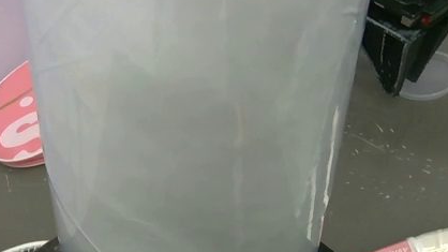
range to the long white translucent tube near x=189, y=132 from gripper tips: 8.6 cm
